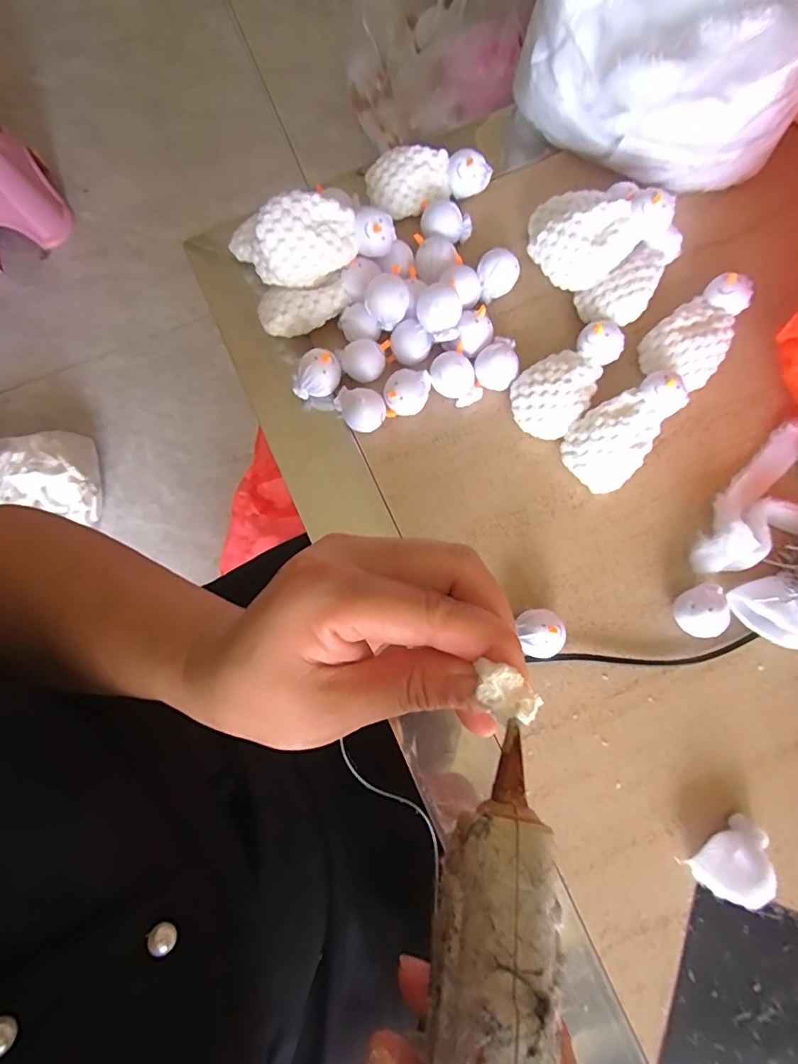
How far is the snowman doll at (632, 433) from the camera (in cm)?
29.1
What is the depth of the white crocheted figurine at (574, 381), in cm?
30.0
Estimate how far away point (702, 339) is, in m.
0.292
